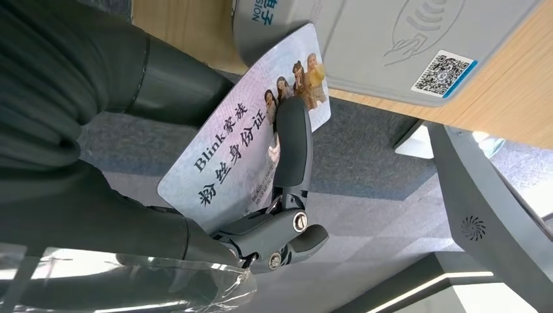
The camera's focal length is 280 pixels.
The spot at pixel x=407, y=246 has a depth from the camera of 202 cm.
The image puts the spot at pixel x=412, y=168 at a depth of 137 cm.
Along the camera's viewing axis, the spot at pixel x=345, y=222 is 170 cm out.
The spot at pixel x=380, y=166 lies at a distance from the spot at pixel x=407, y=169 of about 15 cm.
